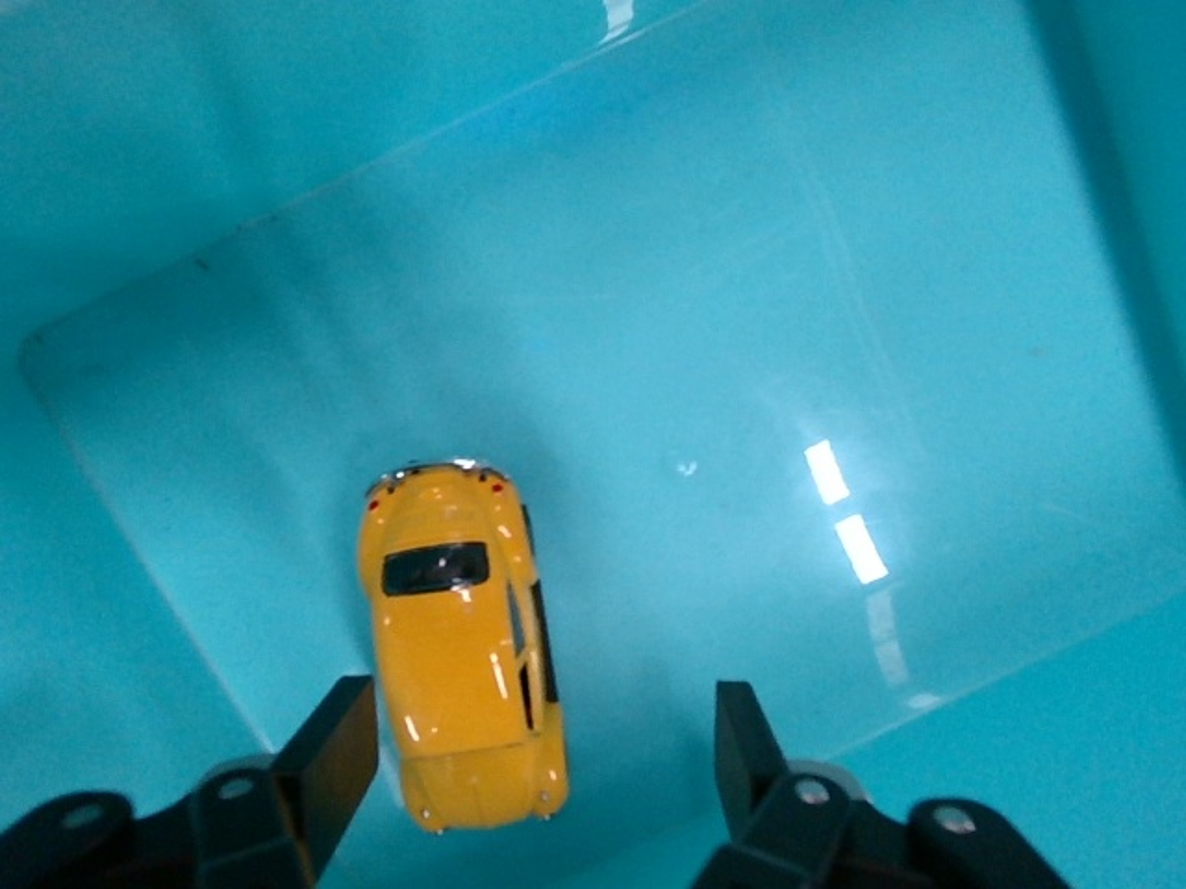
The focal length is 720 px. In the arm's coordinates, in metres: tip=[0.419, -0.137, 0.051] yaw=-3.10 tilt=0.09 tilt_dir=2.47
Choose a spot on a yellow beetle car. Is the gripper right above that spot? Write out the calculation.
Yellow beetle car: pixel (458, 649)
Where the gripper would land: (549, 657)
Offset right in the image ≈ -0.022 m
Offset up in the image ≈ 0.009 m
Image right, in the arm's axes = (cos(yaw), sin(yaw)) = (cos(-3.10), sin(-3.10)) = (-0.999, -0.042)
Image up, in the arm's axes = (-sin(yaw), cos(yaw)) = (0.042, -0.999)
Move = offset right × image right + offset up × image up = -0.022 × (-0.999, -0.042) + 0.009 × (0.042, -0.999) = (0.022, -0.008) m
New position = tip + move = (0.419, -0.137) + (0.022, -0.008) = (0.441, -0.145) m
Distance to move = √(0.022² + (-0.008)²) = 0.023 m
Lined up (within 0.02 m)? 0.023 ≥ 0.02, so no
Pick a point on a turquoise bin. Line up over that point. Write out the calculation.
Turquoise bin: pixel (169, 112)
Where the gripper would land: (549, 657)
Offset right in the image ≈ -0.067 m
Offset up in the image ≈ 0.126 m
Image right, in the arm's axes = (cos(yaw), sin(yaw)) = (cos(-3.10), sin(-3.10)) = (-0.999, -0.042)
Image up, in the arm's axes = (-sin(yaw), cos(yaw)) = (0.042, -0.999)
Move = offset right × image right + offset up × image up = -0.067 × (-0.999, -0.042) + 0.126 × (0.042, -0.999) = (0.072, -0.123) m
New position = tip + move = (0.419, -0.137) + (0.072, -0.123) = (0.491, -0.260) m
Distance to move = √(0.072² + (-0.123)²) = 0.143 m
Lined up already (within 0.02 m)? 0.143 ≥ 0.02, so no
